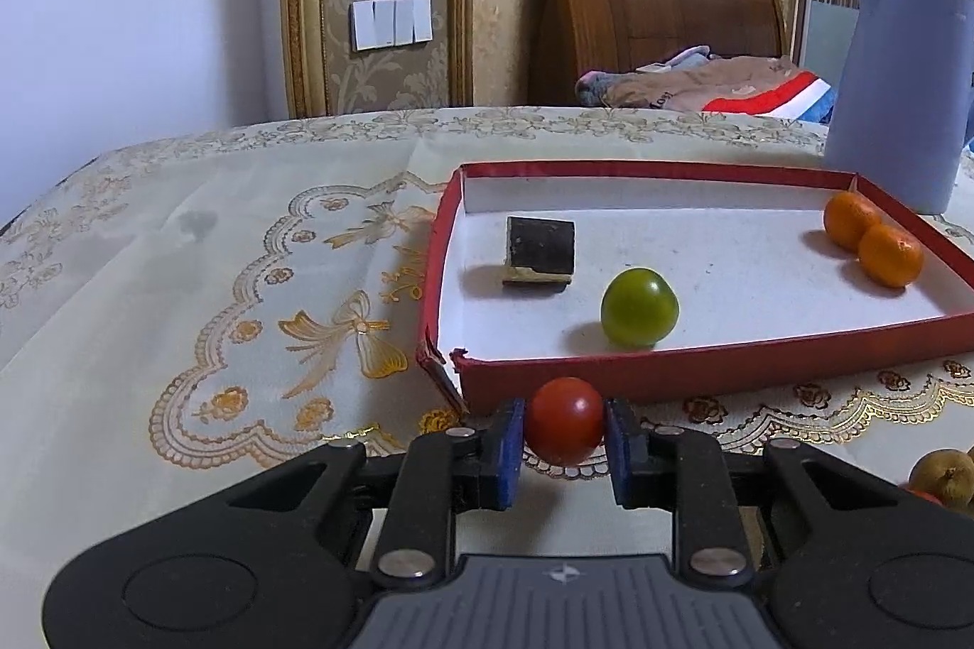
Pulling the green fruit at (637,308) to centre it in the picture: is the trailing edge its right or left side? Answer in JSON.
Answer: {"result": "right"}
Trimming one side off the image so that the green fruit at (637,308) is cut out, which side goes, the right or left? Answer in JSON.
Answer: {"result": "right"}
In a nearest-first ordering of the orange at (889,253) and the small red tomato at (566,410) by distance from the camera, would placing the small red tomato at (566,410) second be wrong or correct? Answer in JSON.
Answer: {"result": "wrong"}
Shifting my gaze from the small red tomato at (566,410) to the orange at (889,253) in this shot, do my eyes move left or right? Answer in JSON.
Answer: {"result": "right"}
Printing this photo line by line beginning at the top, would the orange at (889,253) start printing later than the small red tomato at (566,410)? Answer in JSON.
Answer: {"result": "no"}
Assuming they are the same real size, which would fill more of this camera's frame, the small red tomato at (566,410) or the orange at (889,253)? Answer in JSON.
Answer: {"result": "the small red tomato"}
